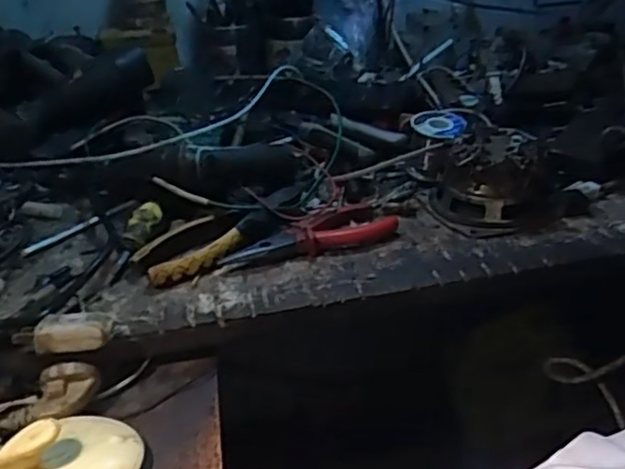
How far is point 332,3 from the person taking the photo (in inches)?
34.71

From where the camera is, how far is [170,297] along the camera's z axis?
48.4 cm

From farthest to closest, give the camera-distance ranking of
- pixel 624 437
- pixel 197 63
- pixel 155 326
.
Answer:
pixel 197 63 > pixel 155 326 > pixel 624 437

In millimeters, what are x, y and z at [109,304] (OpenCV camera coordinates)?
(-147, 51, 479)

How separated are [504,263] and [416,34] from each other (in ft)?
1.65

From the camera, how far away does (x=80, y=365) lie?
0.41 meters

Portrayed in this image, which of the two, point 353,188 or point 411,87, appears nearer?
point 353,188

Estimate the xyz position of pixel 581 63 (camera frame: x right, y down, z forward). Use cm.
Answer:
(33.3, -21.2, 80.7)

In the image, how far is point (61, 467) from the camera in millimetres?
358

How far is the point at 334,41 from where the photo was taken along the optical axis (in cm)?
85.2

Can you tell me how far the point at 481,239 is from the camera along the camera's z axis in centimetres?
53.6

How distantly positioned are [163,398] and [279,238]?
0.510 feet

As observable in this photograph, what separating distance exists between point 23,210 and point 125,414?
0.904ft

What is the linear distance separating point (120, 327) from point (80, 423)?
7.8 centimetres

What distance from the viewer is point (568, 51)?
826mm

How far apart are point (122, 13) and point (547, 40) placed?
1.857ft

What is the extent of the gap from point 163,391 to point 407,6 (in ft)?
2.63

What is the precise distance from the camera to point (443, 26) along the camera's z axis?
878 mm

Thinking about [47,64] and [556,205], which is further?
[47,64]

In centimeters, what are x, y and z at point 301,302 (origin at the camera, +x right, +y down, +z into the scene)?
(-0.8, 4.9, 47.2)

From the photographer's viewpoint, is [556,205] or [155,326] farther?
[556,205]

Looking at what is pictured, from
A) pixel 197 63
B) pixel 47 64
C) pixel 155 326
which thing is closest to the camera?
pixel 155 326

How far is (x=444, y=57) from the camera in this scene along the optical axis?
842mm
